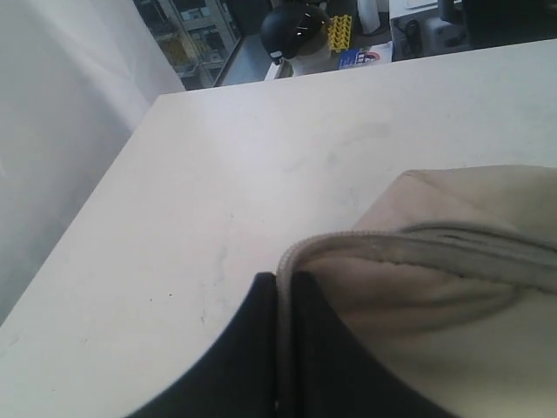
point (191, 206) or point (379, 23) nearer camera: Point (191, 206)
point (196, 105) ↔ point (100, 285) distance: 35.9 cm
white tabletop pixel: (261, 158)
